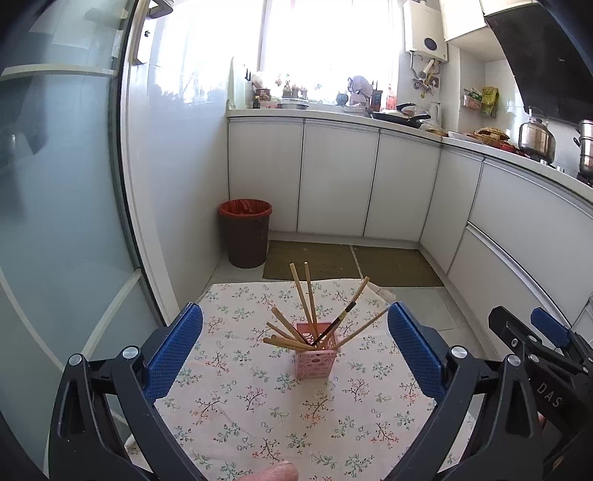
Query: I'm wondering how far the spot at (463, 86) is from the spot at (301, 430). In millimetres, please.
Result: Close to 2013mm.
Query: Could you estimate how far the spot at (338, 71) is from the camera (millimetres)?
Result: That's 1425mm.
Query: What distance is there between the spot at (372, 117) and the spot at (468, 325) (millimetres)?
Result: That's roughly 1381mm.
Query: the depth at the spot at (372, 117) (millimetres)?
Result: 1323mm.
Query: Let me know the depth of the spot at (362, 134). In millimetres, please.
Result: I'd estimate 1076mm.
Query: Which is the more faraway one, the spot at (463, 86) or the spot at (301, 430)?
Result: I'd go with the spot at (463, 86).
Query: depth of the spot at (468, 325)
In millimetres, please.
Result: Maybe 820mm.
